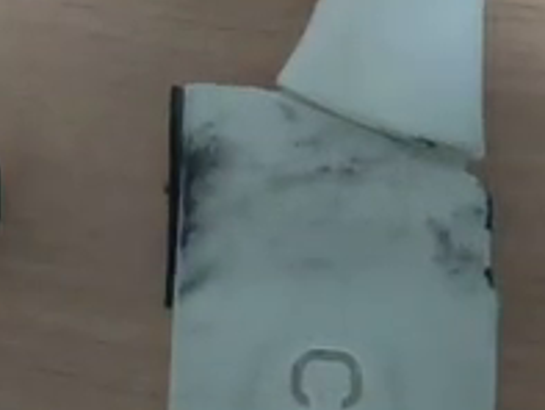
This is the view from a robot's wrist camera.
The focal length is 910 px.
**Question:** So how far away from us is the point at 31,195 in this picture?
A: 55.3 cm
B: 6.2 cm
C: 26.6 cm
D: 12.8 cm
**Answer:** D

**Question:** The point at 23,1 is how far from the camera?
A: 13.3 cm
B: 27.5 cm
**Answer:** A

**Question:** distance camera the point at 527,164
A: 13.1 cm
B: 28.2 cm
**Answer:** A

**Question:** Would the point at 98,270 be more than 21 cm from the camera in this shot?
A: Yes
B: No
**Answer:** B

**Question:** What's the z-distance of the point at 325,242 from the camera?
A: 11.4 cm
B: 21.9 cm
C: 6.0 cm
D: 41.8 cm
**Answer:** A

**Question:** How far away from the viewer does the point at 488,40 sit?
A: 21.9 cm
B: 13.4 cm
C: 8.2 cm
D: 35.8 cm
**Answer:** B

